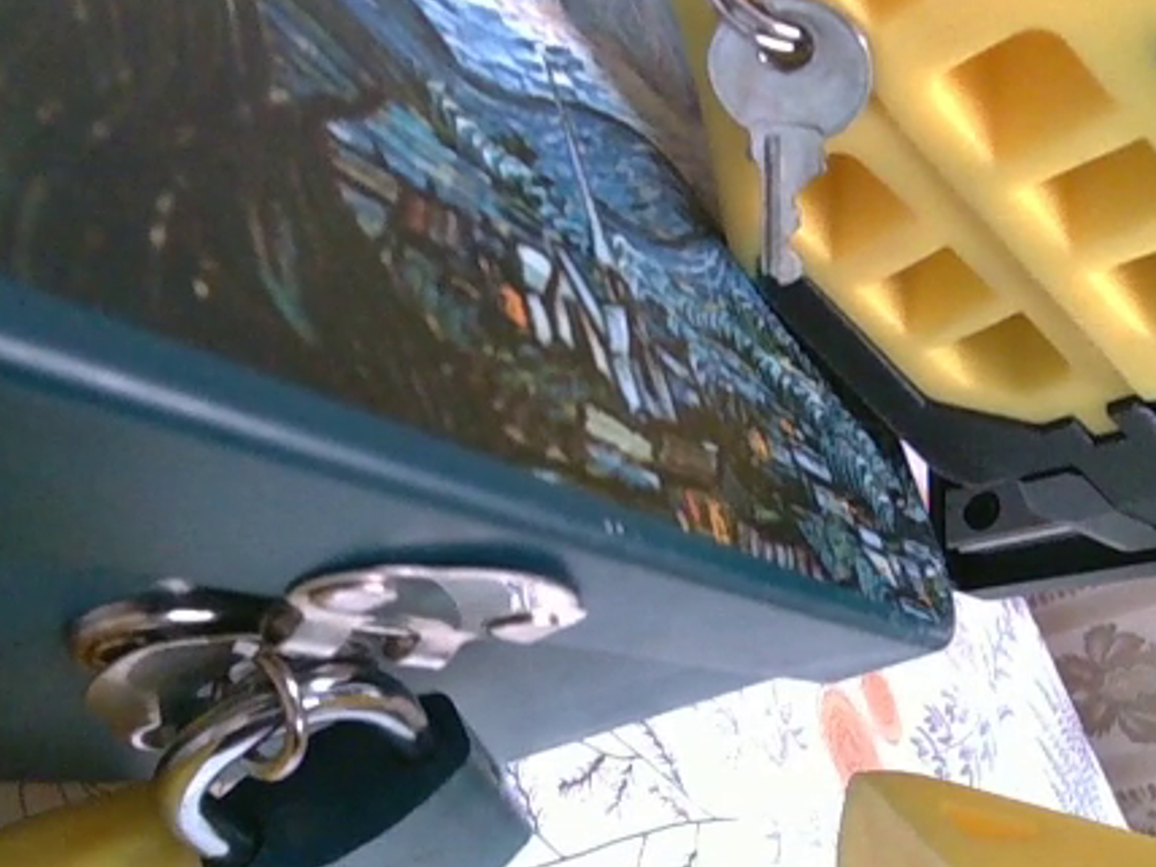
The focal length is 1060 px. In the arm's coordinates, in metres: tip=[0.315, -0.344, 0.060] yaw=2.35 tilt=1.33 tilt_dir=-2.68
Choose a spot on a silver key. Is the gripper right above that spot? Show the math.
Silver key: at (798, 98)
Going straight down, the gripper lands at: (529, 821)
Offset right in the image: about -0.019 m, ignoring height (the point only appears right of the landing spot because of the viewpoint)
Offset up in the image: about 0.044 m
Image right, in the arm's axes = (cos(yaw), sin(yaw)) = (cos(2.35), sin(2.35)) = (-0.703, 0.711)
Image up, in the arm's axes = (-sin(yaw), cos(yaw)) = (-0.711, -0.703)
Move = offset right * image right + offset up * image up = -0.019 * (-0.703, 0.711) + 0.044 * (-0.711, -0.703) = (-0.018, -0.044) m
New position = tip + move = (0.315, -0.344) + (-0.018, -0.044) = (0.297, -0.388) m
Distance to move = sqrt((-0.018)^2 + (-0.044)^2) = 0.048 m
Lined up (within 0.02 m)? 0.048 >= 0.02, so no
